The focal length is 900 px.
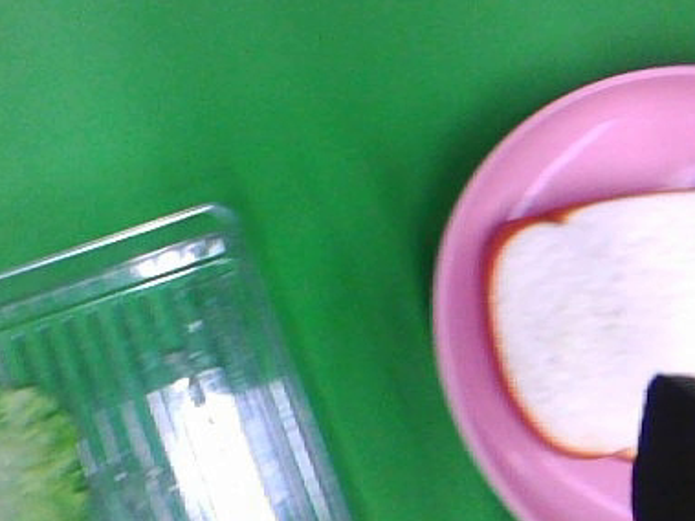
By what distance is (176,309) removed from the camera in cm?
37.4

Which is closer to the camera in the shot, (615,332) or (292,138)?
(615,332)

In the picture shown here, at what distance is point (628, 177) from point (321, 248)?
0.419 feet

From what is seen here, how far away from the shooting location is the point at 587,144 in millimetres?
374

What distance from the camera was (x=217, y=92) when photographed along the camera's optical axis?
38.1cm

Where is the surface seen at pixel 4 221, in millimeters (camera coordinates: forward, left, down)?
(374, 145, -16)

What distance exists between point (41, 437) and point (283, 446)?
99mm

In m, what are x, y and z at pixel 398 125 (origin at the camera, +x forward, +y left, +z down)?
(0.384, -0.022, -0.057)

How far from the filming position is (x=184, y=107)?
380 millimetres

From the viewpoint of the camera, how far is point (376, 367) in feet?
1.24

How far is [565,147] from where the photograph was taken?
14.66 inches

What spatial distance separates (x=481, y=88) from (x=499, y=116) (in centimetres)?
1.4

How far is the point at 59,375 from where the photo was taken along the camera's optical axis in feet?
1.22

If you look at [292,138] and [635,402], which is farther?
[292,138]

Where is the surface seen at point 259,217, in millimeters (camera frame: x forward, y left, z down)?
(379, 37, -18)

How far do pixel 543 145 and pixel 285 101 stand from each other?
0.353ft

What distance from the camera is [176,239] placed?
0.38 meters

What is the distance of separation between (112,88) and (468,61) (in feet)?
0.50

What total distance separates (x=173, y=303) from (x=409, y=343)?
100mm

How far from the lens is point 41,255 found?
1.225ft

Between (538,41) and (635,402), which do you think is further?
(538,41)
